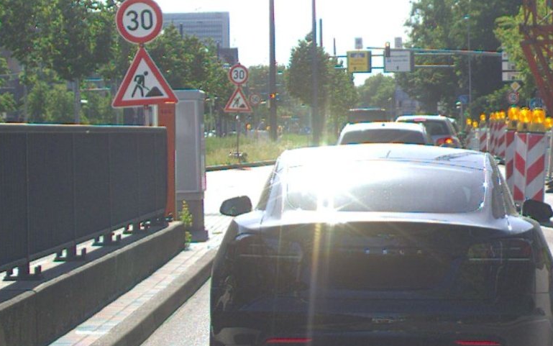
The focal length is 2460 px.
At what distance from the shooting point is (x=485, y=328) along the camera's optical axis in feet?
42.4

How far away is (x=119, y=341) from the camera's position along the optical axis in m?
16.0

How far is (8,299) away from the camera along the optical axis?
14622 millimetres

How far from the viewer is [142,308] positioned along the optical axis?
1867 centimetres

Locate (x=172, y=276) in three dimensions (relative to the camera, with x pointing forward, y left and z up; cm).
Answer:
(2223, 93, -93)

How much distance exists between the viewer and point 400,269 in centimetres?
1303

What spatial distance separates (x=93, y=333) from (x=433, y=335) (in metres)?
4.35

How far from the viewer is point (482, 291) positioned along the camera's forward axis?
42.6ft

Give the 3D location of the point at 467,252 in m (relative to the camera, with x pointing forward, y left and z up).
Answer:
(12.84, -0.99, -0.41)

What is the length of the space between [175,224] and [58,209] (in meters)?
8.47

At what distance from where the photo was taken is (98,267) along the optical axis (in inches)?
712

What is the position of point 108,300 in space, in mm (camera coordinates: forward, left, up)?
(17660, 1193, -899)

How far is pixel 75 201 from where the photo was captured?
1747 cm

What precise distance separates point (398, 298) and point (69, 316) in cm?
351

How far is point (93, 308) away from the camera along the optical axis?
55.8 ft
